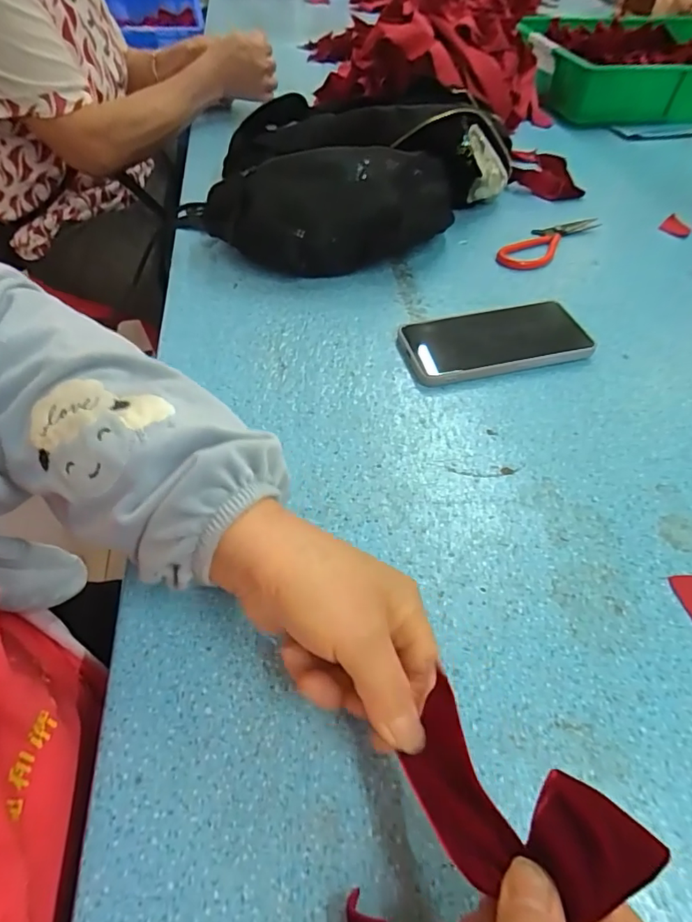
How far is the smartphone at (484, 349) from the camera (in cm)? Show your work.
Edges: (404, 362), (584, 330)
Actual size across the line of sight ≈ 16.6 cm
Size in the image = √((584 − 404)² + (362 − 330)²) = 183 px
Focal length ≈ 490 px
Depth = focal length × actual size / size in the image = 490 × 16.6 / 183 = 44.4 cm
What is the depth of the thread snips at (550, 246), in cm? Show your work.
Edges: (503, 267), (595, 219)
Actual size across the line of sight ≈ 12.2 cm
Size in the image = √((595 − 503)² + (267 − 219)²) = 104 px
Depth = focal length × actual size / size in the image = 490 × 12.2 / 104 = 57.5 cm
